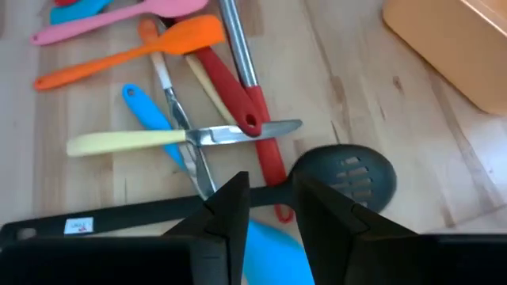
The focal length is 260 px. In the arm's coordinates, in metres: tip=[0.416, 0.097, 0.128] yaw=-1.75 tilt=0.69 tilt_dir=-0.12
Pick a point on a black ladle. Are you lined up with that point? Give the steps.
Black ladle: at (349, 166)
Where the gripper would land if lowered straight down: (270, 207)
Offset right in the picture ≈ 0.066 m
Offset up in the picture ≈ 0.031 m
Picture right, in the arm's axes = (cos(yaw), sin(yaw)) = (cos(-1.75), sin(-1.75)) = (-0.178, -0.984)
Picture up, in the arm's axes = (-sin(yaw), cos(yaw)) = (0.984, -0.178)
Move = offset right × picture right + offset up × picture up = 0.066 × (-0.178, -0.984) + 0.031 × (0.984, -0.178) = (0.019, -0.070) m
Target = tip + move = (0.416, 0.097) + (0.019, -0.070) = (0.435, 0.027) m
Distance to move = √(0.019² + (-0.070)²) = 0.073 m
Lined up (within 0.02 m)? 0.073 ≥ 0.02, so no
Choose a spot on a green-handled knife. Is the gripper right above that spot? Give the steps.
Green-handled knife: at (99, 142)
Where the gripper would land if lowered straight down: (270, 207)
Offset right in the picture ≈ -0.152 m
Offset up in the picture ≈ 0.054 m
Picture right, in the arm's axes = (cos(yaw), sin(yaw)) = (cos(-1.75), sin(-1.75)) = (-0.178, -0.984)
Picture up, in the arm's axes = (-sin(yaw), cos(yaw)) = (0.984, -0.178)
Move = offset right × picture right + offset up × picture up = -0.152 × (-0.178, -0.984) + 0.054 × (0.984, -0.178) = (0.080, 0.140) m
Target = tip + move = (0.416, 0.097) + (0.080, 0.140) = (0.496, 0.237) m
Distance to move = √(0.080² + 0.140²) = 0.161 m
Lined up (within 0.02 m)? 0.161 ≥ 0.02, so no
